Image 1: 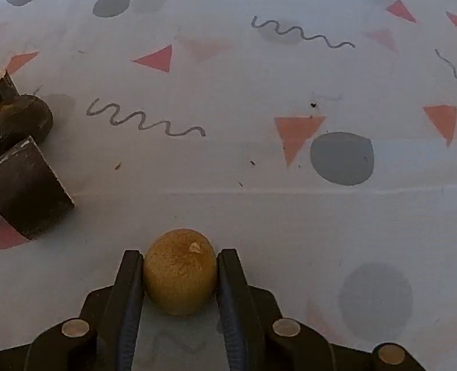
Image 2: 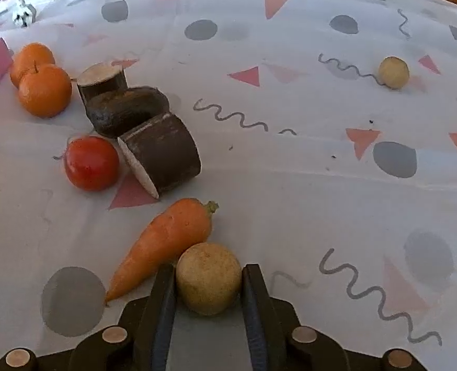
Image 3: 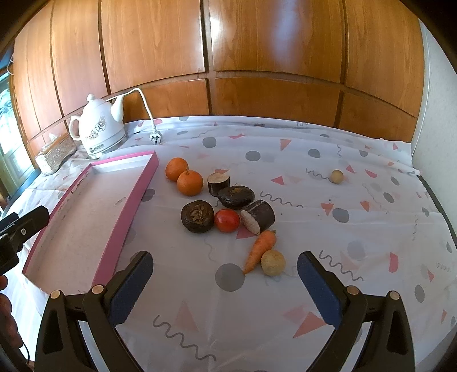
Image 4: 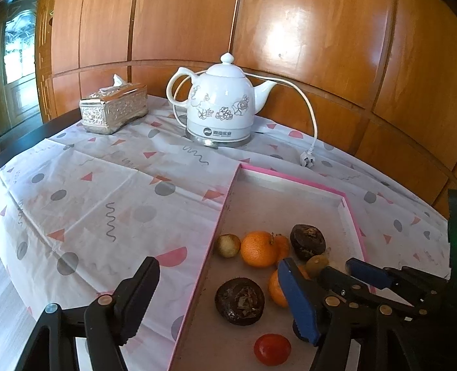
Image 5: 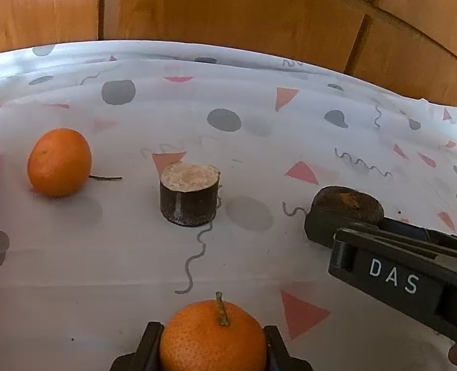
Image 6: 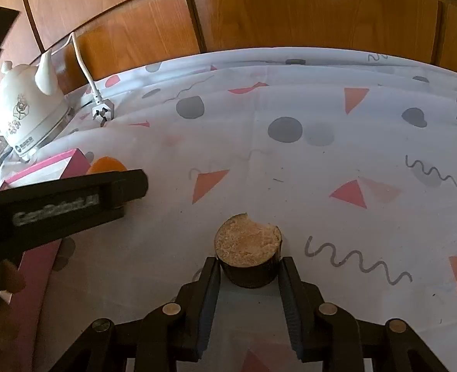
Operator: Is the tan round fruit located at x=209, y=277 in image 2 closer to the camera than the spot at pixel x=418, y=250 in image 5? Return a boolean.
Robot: False
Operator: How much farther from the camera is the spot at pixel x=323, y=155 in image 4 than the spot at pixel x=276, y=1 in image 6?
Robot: 209 mm.
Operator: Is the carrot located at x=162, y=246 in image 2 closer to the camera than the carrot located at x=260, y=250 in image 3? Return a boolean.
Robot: True
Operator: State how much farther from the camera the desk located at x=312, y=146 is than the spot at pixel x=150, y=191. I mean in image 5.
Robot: 95 mm.
